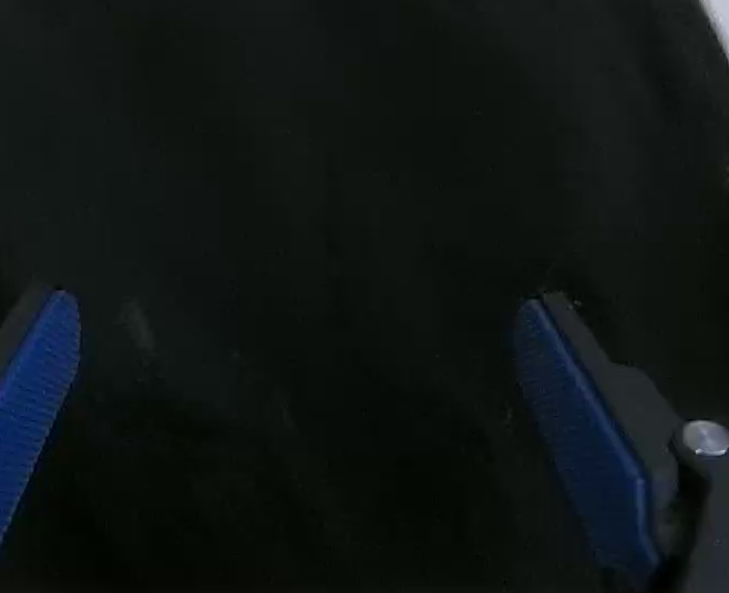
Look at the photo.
[INFO] range to pixel (185,214): 0.181 meters
[INFO] depth offset pixel (158,515) relative to pixel (686,520): 0.100 meters
[INFO] pixel (428,538) depth: 0.187 meters
[INFO] true distance pixel (38,170) to pixel (428,538): 0.149 meters
[INFO] pixel (38,170) camera range: 0.171 meters
